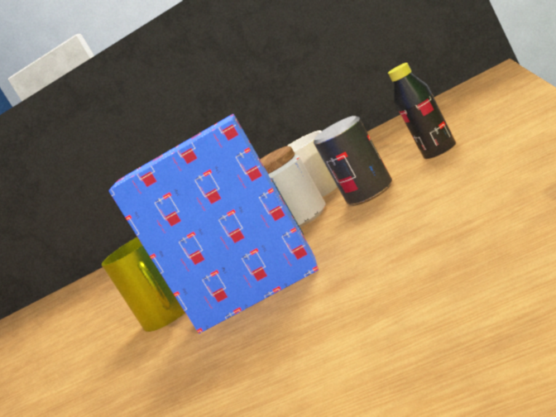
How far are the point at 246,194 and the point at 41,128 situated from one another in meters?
0.842

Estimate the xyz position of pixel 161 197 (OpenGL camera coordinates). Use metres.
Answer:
(-0.137, 0.013, -0.826)

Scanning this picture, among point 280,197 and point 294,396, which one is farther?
point 280,197

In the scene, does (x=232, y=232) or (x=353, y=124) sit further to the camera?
(x=353, y=124)

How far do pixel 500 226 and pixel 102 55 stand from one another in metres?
0.994

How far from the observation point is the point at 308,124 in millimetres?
1438

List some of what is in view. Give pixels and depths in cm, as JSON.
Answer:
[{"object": "box", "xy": [215, 224], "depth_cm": 83.7}, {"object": "can", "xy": [352, 160], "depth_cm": 98.3}, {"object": "mug", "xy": [142, 286], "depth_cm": 95.3}, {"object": "bottle", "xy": [420, 113], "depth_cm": 101.0}]

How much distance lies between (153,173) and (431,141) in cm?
42.1

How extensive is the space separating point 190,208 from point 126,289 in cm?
19.9

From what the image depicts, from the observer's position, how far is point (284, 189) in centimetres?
103.9

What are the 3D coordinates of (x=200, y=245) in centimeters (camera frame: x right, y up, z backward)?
(-9.3, -4.4, -84.2)

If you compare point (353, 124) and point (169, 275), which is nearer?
point (169, 275)

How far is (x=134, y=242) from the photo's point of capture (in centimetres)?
102.8

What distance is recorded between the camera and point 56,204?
1.561 m

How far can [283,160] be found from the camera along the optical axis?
1037mm

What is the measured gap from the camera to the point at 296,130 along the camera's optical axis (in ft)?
4.739

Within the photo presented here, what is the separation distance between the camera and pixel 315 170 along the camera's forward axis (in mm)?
1137

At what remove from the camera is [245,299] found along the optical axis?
86.1 cm
